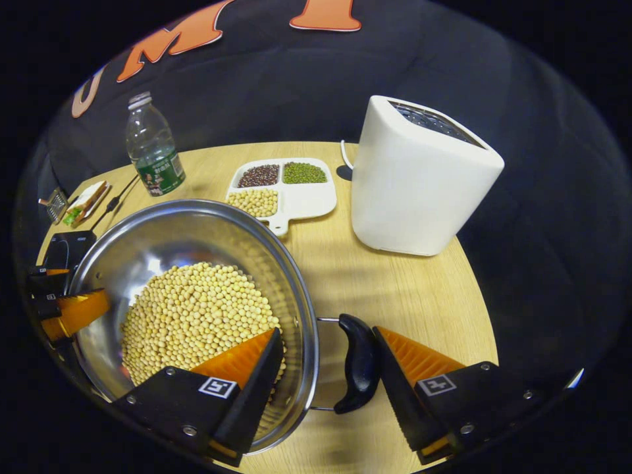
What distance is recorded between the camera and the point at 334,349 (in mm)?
151

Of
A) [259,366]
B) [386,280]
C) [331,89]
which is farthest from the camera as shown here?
[331,89]

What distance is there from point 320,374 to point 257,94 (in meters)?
0.569

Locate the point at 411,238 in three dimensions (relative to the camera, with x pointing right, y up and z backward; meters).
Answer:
(0.094, -0.001, -0.192)

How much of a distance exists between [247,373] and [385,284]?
0.157 meters

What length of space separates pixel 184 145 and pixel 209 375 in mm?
643

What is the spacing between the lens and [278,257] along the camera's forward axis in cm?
14.3

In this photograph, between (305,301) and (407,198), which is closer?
(305,301)

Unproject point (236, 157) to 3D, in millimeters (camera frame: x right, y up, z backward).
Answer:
(-153, 173, -356)

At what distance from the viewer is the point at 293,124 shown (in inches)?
17.48

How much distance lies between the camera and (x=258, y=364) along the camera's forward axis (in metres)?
0.089

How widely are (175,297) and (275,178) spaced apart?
213 millimetres

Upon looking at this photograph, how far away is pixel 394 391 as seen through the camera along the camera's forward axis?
7.3 cm

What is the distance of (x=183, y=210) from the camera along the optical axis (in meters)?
0.164

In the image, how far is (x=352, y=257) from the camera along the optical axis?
8.48 inches

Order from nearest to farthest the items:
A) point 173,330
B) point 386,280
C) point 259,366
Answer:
point 259,366
point 173,330
point 386,280

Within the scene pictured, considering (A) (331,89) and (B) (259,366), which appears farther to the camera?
(A) (331,89)

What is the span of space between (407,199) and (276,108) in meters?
0.429

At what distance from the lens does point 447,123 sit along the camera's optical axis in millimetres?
181

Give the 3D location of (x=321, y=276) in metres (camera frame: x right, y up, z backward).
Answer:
(0.005, -0.043, -0.199)

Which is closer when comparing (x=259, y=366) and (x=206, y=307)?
(x=259, y=366)

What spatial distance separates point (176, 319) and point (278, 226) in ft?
0.491

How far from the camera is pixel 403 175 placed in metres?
0.143
